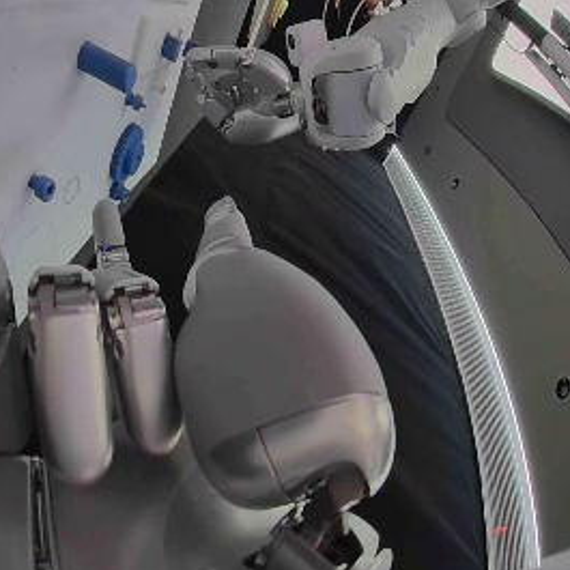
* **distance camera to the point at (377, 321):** 1.3 m.
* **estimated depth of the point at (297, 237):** 1.3 m.
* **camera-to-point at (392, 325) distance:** 1.4 m.
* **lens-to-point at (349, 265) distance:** 1.4 m.
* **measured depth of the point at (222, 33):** 0.5 m.
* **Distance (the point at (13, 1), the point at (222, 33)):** 0.5 m.
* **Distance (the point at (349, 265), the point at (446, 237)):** 1.1 m.
